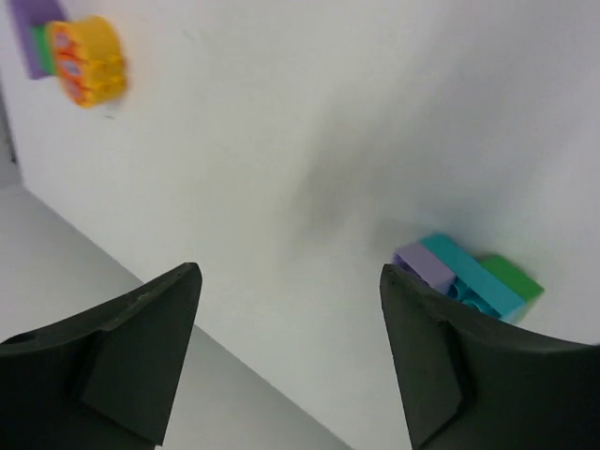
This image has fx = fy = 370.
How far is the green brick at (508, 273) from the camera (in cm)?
19.7
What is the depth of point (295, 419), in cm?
54.3
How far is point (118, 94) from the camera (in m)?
0.299
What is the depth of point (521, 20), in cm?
15.6
